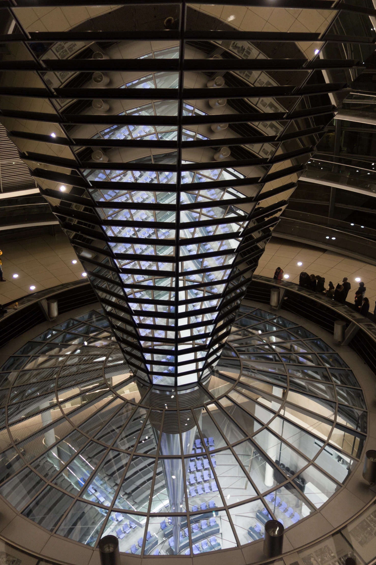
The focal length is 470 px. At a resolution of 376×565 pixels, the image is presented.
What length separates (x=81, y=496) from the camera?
13047 mm

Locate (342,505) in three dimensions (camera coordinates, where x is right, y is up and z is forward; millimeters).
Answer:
(4226, -6084, 12745)

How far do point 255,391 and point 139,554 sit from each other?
635 cm

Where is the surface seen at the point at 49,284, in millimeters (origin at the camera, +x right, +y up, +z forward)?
(-6806, -81, 23065)

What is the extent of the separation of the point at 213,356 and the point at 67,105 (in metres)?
9.71

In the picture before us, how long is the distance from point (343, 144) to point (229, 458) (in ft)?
67.4

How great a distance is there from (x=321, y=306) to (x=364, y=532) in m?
10.5

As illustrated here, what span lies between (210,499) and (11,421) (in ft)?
23.6

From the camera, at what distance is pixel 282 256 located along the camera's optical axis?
26.4m

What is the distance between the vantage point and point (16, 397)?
16602mm

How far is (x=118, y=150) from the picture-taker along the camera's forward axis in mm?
10202

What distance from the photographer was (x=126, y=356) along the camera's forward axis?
53.7 ft

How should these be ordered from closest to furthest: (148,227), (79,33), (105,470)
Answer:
(79,33), (148,227), (105,470)

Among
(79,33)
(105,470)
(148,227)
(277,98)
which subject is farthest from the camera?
(105,470)

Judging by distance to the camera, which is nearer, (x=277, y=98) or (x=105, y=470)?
(x=277, y=98)

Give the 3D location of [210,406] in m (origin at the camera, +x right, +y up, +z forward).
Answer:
(0.74, -4.09, 15.35)

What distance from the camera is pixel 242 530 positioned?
1223cm

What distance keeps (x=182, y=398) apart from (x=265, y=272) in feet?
34.8

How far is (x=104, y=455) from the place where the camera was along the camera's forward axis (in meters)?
14.0

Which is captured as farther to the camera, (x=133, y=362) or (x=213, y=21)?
(x=133, y=362)

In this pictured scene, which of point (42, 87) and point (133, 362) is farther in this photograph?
point (133, 362)

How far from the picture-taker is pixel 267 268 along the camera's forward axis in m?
24.7

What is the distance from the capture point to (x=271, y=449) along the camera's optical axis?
14086 millimetres
